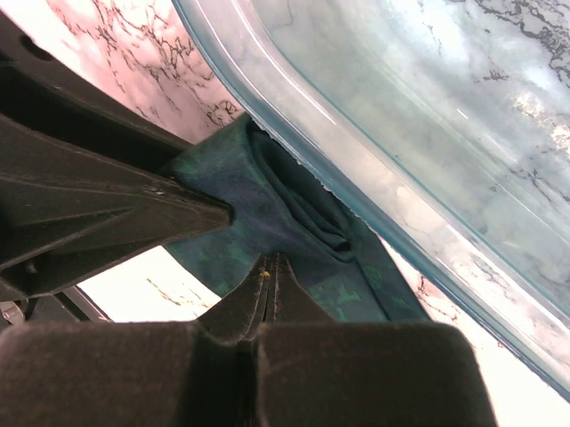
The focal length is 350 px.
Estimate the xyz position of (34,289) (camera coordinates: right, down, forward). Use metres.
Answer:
(-0.091, 0.027, 0.125)

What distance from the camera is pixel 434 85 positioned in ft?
0.45

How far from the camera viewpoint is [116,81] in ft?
0.63

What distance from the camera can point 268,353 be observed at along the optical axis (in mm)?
32

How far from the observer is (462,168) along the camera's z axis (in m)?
0.14

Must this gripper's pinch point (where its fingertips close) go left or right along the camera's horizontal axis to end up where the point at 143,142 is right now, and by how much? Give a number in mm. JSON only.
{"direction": "left", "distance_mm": 49}

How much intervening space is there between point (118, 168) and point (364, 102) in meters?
0.10

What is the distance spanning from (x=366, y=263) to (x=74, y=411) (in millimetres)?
144

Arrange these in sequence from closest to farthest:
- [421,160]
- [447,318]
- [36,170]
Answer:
[36,170]
[421,160]
[447,318]

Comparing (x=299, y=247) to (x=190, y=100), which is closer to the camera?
(x=299, y=247)

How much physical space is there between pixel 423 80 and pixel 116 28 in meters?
0.15

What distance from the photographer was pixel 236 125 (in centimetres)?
12.3

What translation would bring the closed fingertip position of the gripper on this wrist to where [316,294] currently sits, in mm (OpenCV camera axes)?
(19, 16, 8)

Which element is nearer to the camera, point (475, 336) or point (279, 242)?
point (279, 242)

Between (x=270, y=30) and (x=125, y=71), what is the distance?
88mm

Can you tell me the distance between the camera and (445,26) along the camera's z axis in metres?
0.13

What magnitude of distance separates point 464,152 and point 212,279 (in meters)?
0.12

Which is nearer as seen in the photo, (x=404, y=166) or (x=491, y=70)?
(x=491, y=70)

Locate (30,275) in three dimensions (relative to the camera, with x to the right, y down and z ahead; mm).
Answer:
(-93, 22, 125)

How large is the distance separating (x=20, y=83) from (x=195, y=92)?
8.2 cm

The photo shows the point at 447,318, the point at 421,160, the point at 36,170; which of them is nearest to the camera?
the point at 36,170

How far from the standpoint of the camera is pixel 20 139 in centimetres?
9.1

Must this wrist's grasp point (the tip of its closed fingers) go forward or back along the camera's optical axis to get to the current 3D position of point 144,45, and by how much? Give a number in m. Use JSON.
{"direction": "forward", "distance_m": 0.028}

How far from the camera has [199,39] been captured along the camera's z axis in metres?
0.08

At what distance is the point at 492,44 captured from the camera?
0.12 meters

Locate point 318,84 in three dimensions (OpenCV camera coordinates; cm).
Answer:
(1.4, -5.7, 15.2)

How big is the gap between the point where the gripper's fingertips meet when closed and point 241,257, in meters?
0.01
